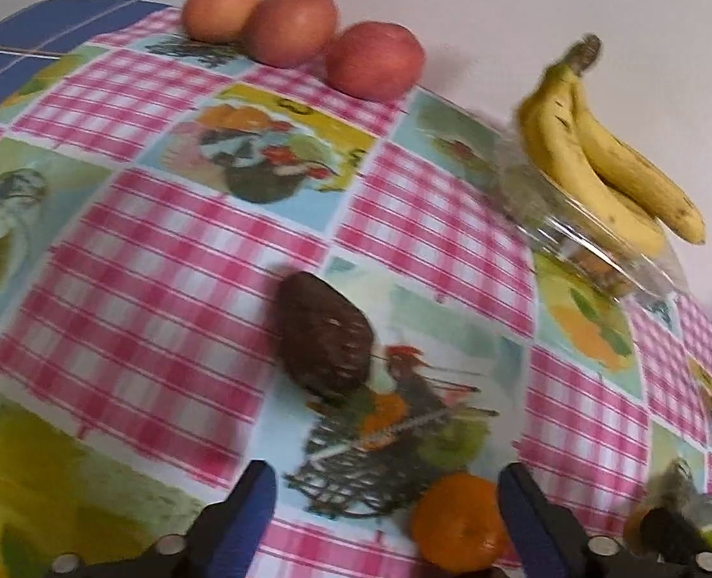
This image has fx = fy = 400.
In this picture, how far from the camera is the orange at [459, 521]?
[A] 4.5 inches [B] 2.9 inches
A
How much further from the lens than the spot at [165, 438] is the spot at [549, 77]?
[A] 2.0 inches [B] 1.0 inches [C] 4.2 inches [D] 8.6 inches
C
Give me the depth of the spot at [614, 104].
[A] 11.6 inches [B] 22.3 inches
A
